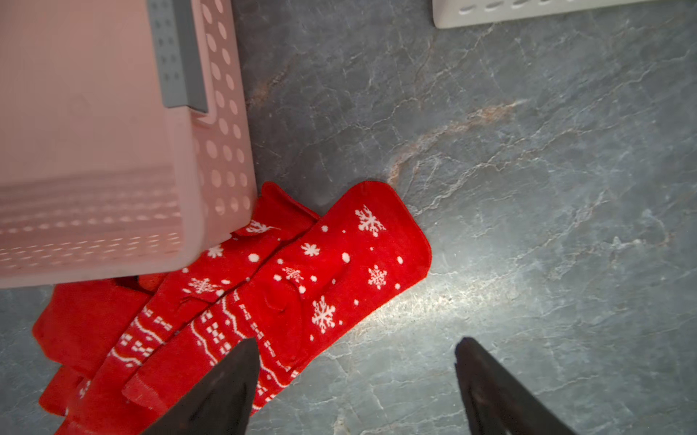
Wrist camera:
Turning the photo 90 degrees so its right edge becomes the bottom, would the red snowflake-patterned fabric sock near [192, 287] be below or above the gripper? Answer: Above.
Scanning the photo from its left edge to its right, does the centre come before or after the red snowflake-patterned fabric sock near [192, 287]? Answer: After.
